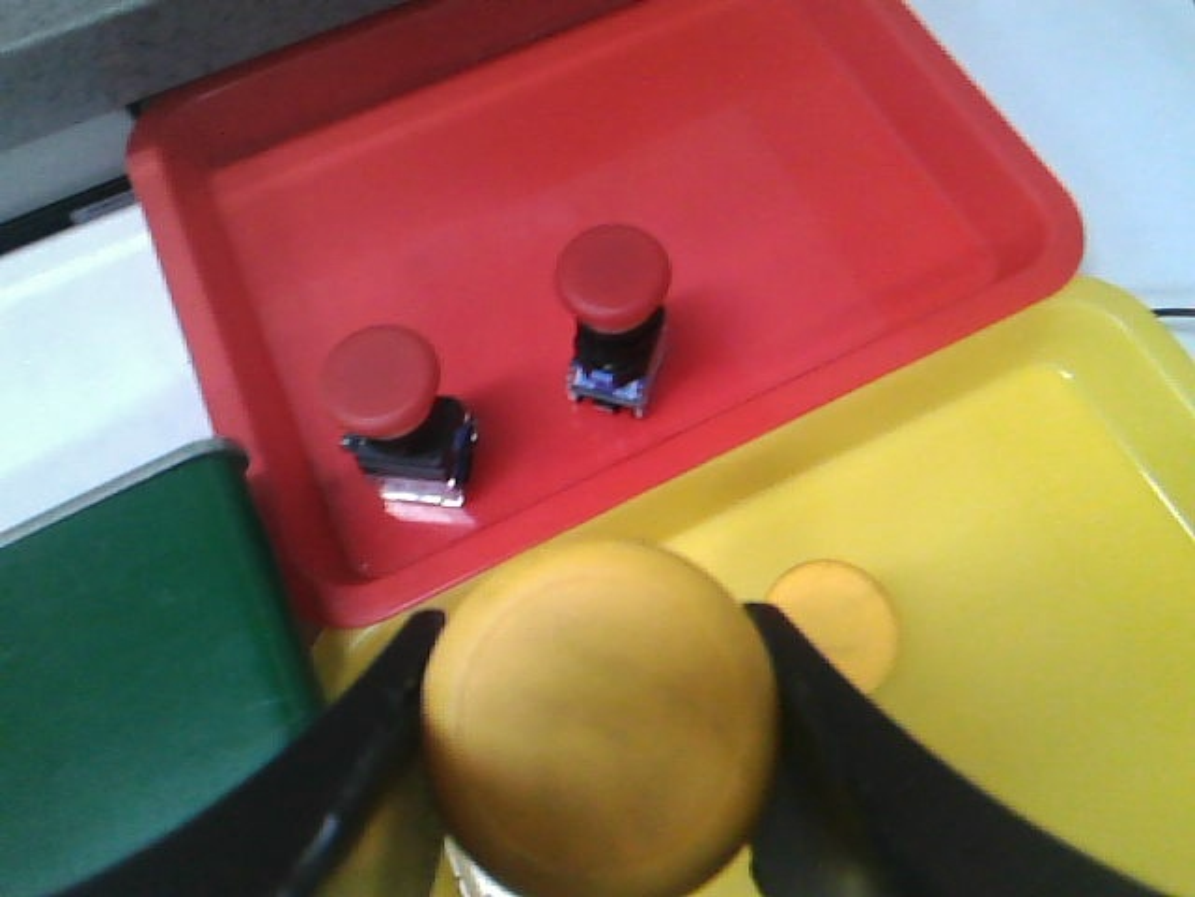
- How wide must the gripper open to fit around the red button at (379, 378)?
- 1.4 inches
- I'd like to know which is nearer the camera: the red tray at (400, 169) or the yellow tray at (1005, 481).
- the yellow tray
- Taking depth into account, what's the distance between the red tray at (400, 169) and the yellow tray at (1005, 481)?
- 11.2 inches
